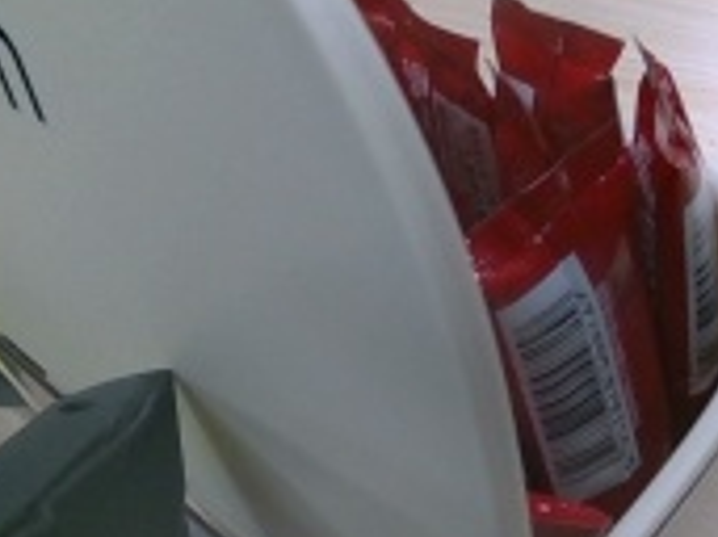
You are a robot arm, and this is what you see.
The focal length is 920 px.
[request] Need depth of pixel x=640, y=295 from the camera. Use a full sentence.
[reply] The camera sees pixel x=640, y=295 at a depth of 10.6 cm.
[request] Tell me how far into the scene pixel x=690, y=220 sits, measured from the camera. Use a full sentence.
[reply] The scene depth at pixel x=690, y=220 is 10.0 cm.
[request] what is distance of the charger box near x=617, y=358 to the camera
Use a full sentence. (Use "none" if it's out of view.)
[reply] none
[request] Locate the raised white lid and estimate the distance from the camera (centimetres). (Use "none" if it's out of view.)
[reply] x=128, y=169, 7.3 cm
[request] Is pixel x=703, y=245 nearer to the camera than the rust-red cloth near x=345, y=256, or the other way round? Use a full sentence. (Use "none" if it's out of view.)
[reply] none
